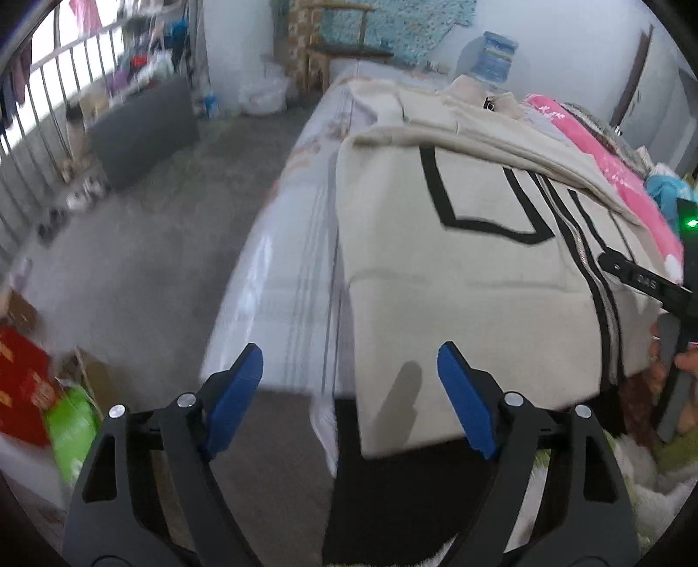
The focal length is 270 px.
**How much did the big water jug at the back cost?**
The photo can't tell us its price.

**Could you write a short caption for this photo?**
A gripper with blue-tipped fingers reaches toward a cream garment with black stripes spread out in a cluttered room.

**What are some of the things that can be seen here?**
Cream garment, chair, water jug, metal railing, shoes, gripper fingers

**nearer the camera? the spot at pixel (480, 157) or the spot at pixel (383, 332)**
spot at pixel (383, 332)

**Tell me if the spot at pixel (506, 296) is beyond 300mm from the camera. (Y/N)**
N.

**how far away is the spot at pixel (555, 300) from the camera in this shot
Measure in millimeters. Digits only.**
153

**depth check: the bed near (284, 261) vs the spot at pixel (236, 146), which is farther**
spot at pixel (236, 146)

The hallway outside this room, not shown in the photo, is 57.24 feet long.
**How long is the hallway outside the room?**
57.24 feet

